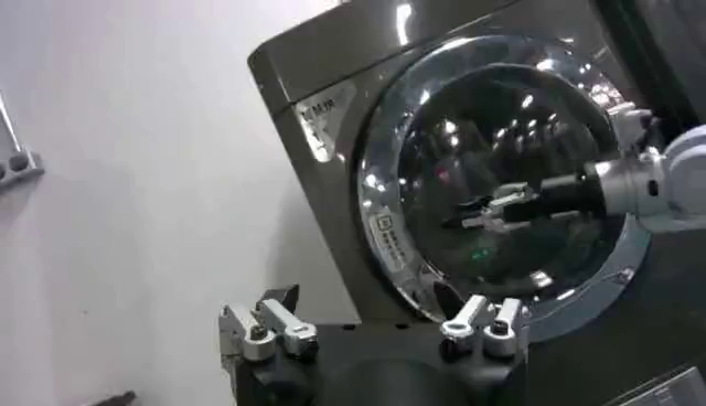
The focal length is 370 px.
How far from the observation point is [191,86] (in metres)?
1.364

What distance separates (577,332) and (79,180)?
64.56 inches

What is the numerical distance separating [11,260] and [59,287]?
0.209m

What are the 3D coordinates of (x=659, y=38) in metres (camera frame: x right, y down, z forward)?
(0.580, -0.322, 0.689)

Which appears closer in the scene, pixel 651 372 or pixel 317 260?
pixel 651 372

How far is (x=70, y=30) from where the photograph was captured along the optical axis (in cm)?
139.6

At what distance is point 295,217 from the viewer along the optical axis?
1315 mm

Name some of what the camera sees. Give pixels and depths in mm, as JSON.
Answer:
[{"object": "door", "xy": [496, 143], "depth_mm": 681}]

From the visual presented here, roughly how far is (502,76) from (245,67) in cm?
100.3

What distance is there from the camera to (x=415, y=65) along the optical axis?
0.665m

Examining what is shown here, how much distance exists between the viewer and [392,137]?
0.658 metres

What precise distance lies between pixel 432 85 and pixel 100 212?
1.312 meters

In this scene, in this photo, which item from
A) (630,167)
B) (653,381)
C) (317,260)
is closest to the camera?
(630,167)

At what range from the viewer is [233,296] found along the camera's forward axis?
1305 mm

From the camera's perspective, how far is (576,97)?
25.67 inches

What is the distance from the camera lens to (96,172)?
136.2cm

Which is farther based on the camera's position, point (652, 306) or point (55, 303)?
point (55, 303)

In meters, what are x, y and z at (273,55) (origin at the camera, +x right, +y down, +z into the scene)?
(-0.157, -0.295, 0.704)
